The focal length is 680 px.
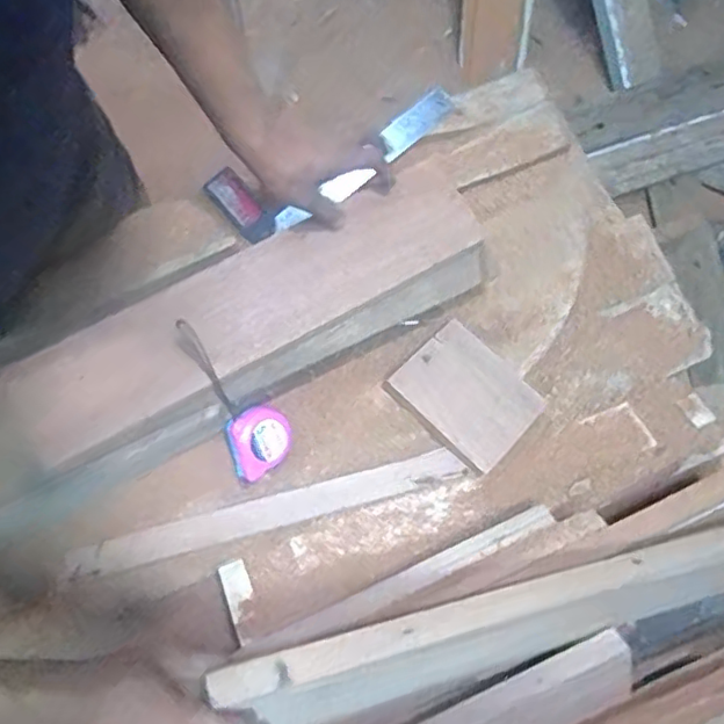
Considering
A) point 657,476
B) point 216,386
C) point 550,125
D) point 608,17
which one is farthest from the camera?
point 608,17

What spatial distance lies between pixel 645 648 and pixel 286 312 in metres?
0.516

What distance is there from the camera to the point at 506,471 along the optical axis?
2.452ft

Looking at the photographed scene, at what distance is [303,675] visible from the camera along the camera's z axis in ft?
1.622

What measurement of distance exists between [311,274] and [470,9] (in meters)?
1.146

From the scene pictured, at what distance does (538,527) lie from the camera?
0.680 meters

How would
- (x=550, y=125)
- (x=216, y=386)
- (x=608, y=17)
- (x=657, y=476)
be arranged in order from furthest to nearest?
(x=608, y=17) > (x=550, y=125) > (x=657, y=476) > (x=216, y=386)

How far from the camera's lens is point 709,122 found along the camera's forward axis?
146.8 cm

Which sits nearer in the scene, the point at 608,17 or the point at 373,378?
the point at 373,378

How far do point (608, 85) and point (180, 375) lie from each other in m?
1.305

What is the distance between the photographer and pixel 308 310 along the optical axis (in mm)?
693

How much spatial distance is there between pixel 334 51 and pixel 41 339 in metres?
1.330

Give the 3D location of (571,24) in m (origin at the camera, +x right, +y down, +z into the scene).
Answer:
(0.473, -0.761, 1.526)

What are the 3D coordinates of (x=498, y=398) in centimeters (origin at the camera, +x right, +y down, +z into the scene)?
(15.1, 4.0, 74.9)

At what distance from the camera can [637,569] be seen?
0.596m

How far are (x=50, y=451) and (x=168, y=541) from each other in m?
0.158

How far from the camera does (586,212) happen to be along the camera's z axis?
0.858m

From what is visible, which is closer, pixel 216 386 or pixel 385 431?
pixel 216 386

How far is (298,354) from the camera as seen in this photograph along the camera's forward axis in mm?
710

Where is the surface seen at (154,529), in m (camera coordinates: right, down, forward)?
(-0.218, 0.177, 0.716)

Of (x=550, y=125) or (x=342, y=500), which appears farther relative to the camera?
(x=550, y=125)

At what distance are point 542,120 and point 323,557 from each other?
59.1 centimetres

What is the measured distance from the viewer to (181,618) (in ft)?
2.478
